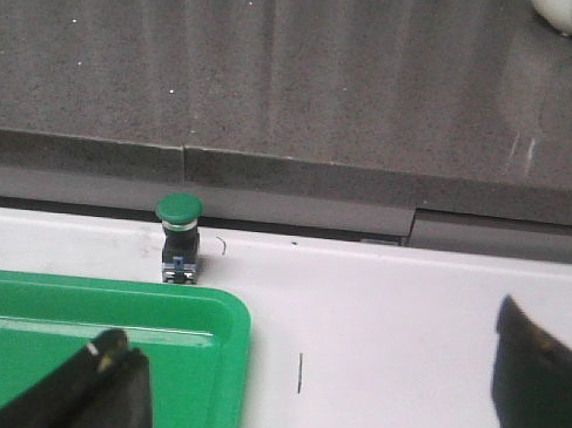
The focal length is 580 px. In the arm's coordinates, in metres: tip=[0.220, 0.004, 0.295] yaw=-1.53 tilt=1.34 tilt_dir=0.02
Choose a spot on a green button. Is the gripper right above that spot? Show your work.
Green button: pixel (180, 209)
Where the gripper would land: below the picture
Error right in the picture ≈ -0.098 m
Error up in the picture ≈ 0.321 m
Picture right, in the arm's axes = (cos(yaw), sin(yaw)) = (cos(-1.53), sin(-1.53)) = (0.041, -0.999)
Picture up, in the arm's axes = (-sin(yaw), cos(yaw)) = (0.999, 0.041)
Move = error right * picture right + error up * picture up = -0.098 * (0.041, -0.999) + 0.321 * (0.999, 0.041) = (0.317, 0.111) m
Target = tip + move = (0.220, 0.004) + (0.317, 0.111) = (0.537, 0.115) m
Distance to move = sqrt(0.317^2 + 0.111^2) = 0.336 m
Lined up (within 0.02 m)? 0.336 >= 0.02, so no
